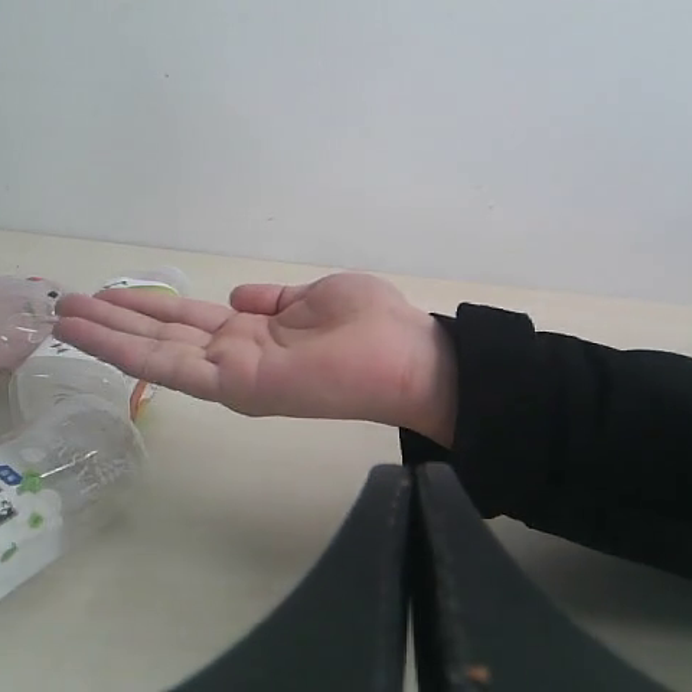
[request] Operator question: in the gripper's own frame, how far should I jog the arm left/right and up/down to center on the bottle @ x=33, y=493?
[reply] Go 16.3 cm to the left and 10.7 cm down.
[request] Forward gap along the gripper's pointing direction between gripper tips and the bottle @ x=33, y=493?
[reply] Looks like 16.7 cm.
